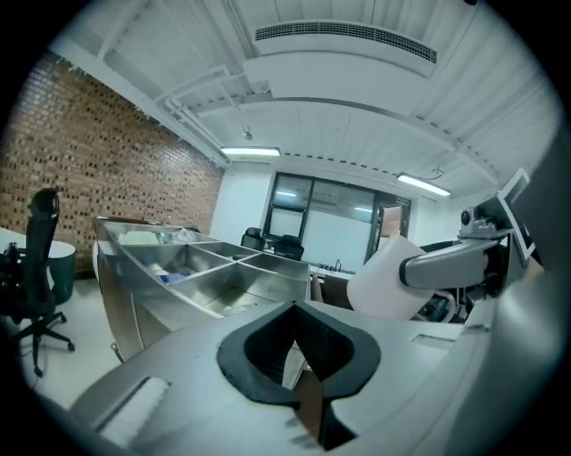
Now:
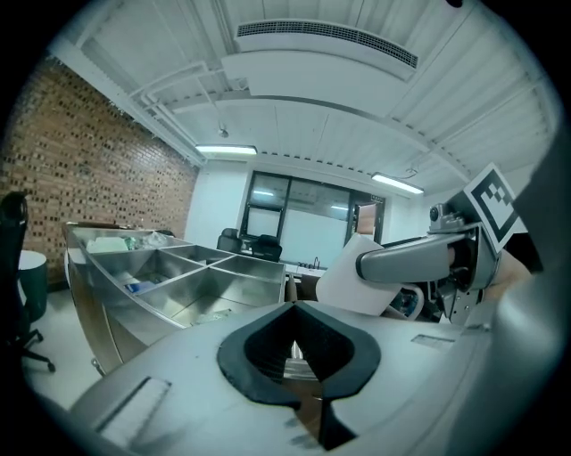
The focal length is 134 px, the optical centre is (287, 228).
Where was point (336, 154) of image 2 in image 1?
[360, 154]
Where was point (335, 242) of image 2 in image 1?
[359, 245]
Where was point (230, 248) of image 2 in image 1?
[253, 246]
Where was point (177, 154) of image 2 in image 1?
[203, 156]
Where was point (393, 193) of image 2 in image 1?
[418, 195]
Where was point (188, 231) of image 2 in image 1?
[213, 229]
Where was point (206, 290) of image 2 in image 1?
[234, 285]
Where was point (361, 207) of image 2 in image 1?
[386, 209]
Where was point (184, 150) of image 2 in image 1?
[209, 152]
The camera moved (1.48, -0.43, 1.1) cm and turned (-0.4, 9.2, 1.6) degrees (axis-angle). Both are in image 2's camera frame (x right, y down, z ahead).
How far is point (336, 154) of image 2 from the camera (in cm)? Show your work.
Same point in image 1: (360, 154)
Lens distortion: too large to triangulate
Depth ≈ 232.0 cm
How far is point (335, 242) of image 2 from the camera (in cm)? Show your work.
Same point in image 1: (359, 245)
Lens distortion: small
With the camera's turn undone = (359, 245) rotated by (0.4, -9.2, -1.6) degrees = (334, 241)
Shift in x = 334 - 335 = -1 px, too small to triangulate
Depth ≈ 318.5 cm
